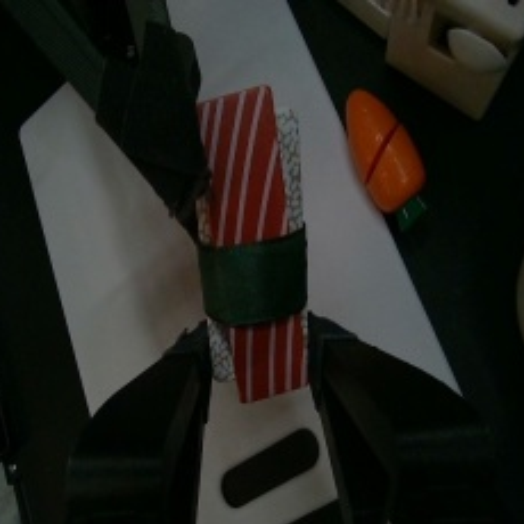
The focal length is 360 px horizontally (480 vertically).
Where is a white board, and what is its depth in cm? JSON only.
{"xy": [117, 274], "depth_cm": 34.4}
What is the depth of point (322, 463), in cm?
27.6
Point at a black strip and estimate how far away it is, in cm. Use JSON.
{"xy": [265, 475], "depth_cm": 28.8}
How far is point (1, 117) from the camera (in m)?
0.420
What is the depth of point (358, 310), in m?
0.273
